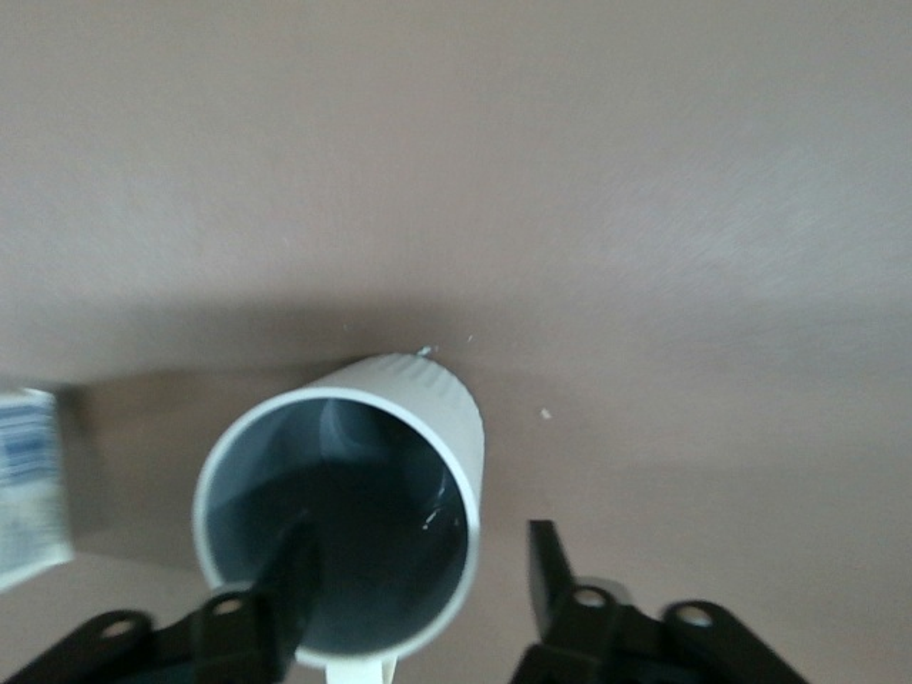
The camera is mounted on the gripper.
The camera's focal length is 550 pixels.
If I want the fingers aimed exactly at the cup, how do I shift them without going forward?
0.025 m to the left, 0.007 m up

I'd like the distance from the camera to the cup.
0.234 m

